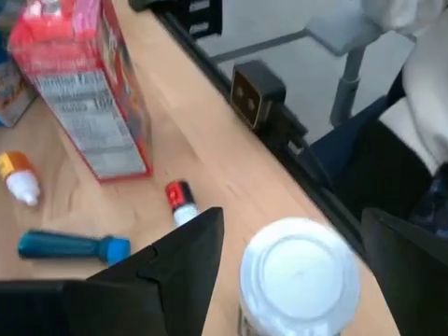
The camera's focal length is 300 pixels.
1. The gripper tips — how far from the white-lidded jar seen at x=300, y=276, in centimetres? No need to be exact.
The white-lidded jar seen at x=300, y=276 is 2 centimetres away.
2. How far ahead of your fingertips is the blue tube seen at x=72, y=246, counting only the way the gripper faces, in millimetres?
Looks like 69 millimetres.
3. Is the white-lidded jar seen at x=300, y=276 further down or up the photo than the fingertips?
The white-lidded jar seen at x=300, y=276 is further down in the photo.
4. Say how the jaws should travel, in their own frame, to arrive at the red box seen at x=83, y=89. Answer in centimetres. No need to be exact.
The TCP reaches the red box seen at x=83, y=89 after a tool-frame translation of 11 centimetres to the left, 4 centimetres up and 7 centimetres forward.
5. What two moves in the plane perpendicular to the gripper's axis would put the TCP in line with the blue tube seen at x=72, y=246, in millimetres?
The alignment correction needed for the blue tube seen at x=72, y=246 in gripper coordinates is 137 millimetres to the left and 58 millimetres down.
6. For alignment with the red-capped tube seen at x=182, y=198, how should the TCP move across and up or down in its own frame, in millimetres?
Shift 73 millimetres to the left and 39 millimetres down.
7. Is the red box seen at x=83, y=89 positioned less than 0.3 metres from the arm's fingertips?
yes
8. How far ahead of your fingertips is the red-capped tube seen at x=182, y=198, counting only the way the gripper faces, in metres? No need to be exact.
0.10 metres.
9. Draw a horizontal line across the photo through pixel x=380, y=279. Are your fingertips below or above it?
In the photo, the fingertips are above pixel x=380, y=279.
